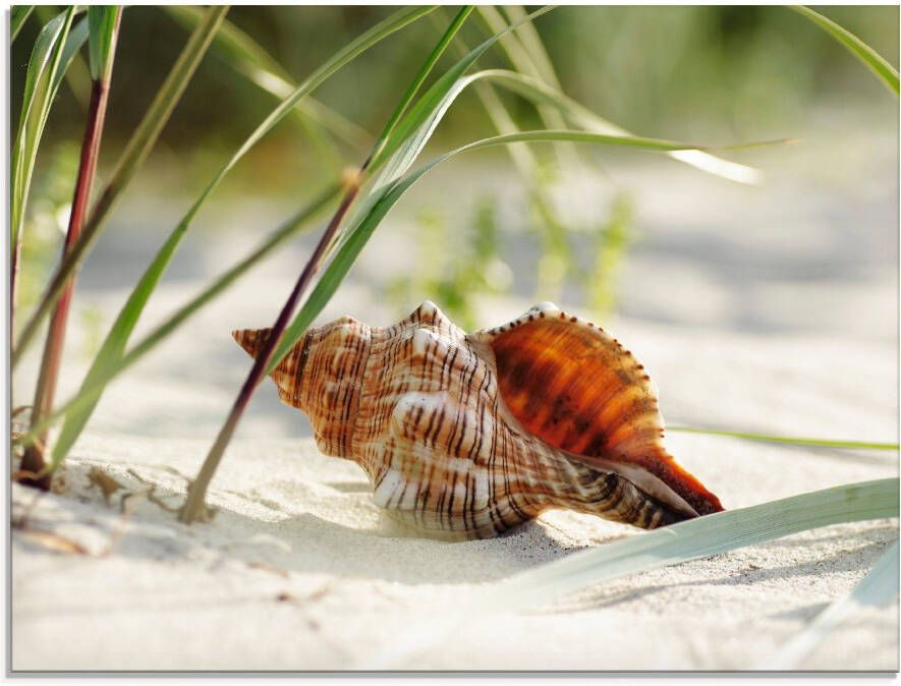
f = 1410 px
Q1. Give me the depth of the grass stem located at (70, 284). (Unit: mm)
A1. 309 mm

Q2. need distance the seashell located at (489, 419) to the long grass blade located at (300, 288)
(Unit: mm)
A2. 63 mm

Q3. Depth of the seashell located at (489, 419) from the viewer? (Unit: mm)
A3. 331 mm

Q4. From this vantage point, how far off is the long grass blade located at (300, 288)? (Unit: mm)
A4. 292 mm

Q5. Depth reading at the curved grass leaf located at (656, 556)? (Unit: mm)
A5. 295 mm

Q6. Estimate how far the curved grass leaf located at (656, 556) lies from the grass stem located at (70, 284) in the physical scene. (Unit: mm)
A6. 140 mm

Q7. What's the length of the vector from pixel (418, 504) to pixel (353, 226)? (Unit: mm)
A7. 73 mm

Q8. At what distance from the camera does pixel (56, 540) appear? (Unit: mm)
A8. 276 mm

